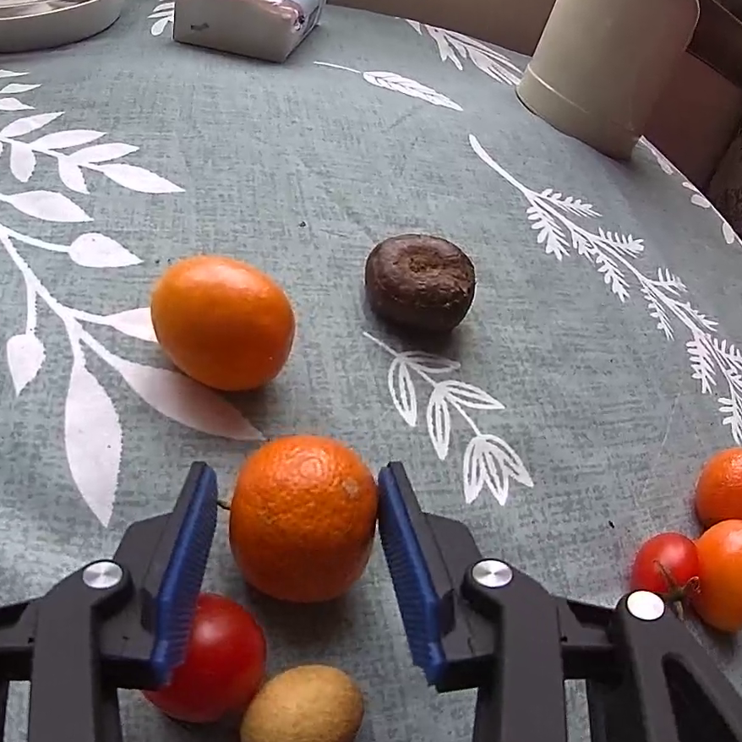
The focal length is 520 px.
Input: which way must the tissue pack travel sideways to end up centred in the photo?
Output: right
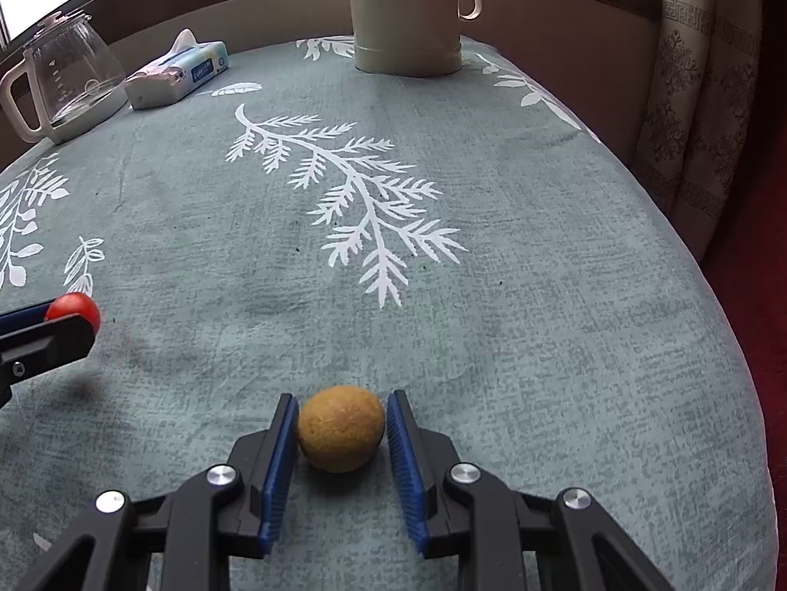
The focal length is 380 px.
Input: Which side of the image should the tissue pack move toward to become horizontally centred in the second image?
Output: right
